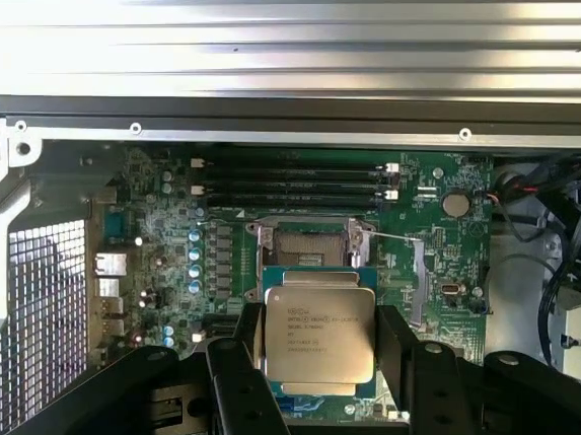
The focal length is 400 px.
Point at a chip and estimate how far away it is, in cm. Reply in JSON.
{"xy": [319, 334], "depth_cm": 13.4}
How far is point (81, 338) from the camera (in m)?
0.285
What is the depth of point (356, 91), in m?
0.172
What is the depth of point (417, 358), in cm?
9.5
